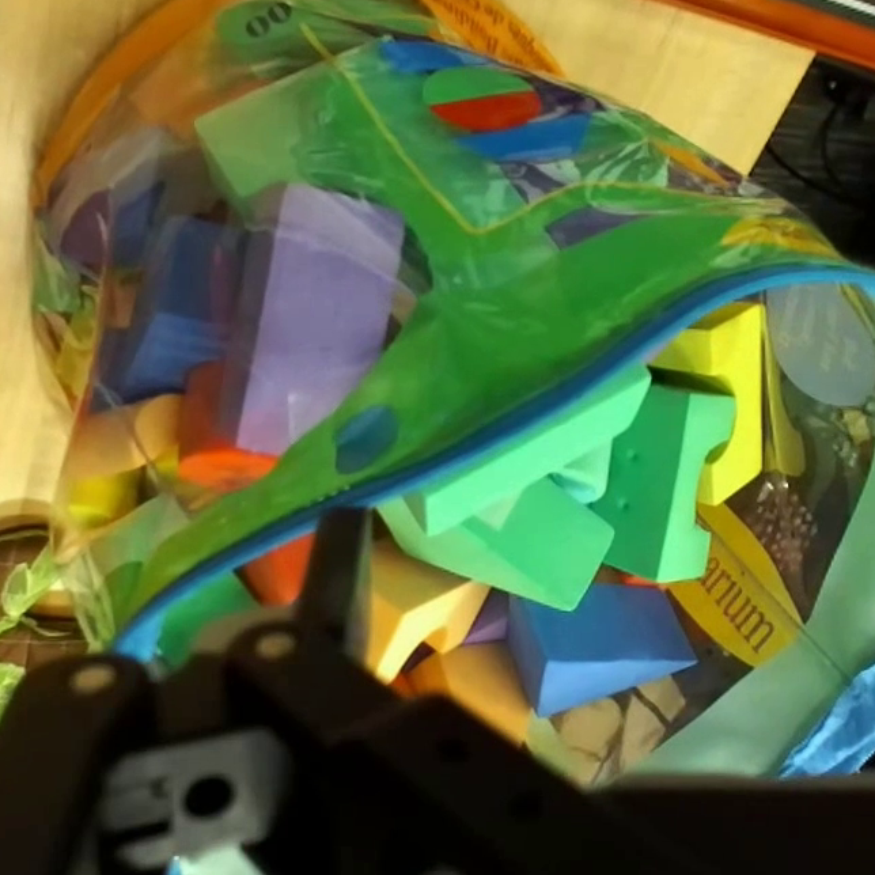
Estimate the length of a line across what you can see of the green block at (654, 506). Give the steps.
True size ≈ 7.9 cm
Edge pixels: (641, 577), (677, 389)
Size in the image = √((677 − 641)² + (577 − 389)²) = 191 px
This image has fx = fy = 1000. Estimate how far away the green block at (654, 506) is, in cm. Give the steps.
Distance from the camera = focal length × true size / size in the image = 1000 × 7.9 / 191 = 41.4 cm
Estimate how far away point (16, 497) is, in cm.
54.4
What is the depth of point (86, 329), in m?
0.372
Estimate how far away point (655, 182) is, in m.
0.274
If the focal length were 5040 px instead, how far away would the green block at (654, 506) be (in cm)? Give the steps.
Distance from the camera = focal length × true size / size in the image = 5040 × 7.9 / 191 = 208.5 cm
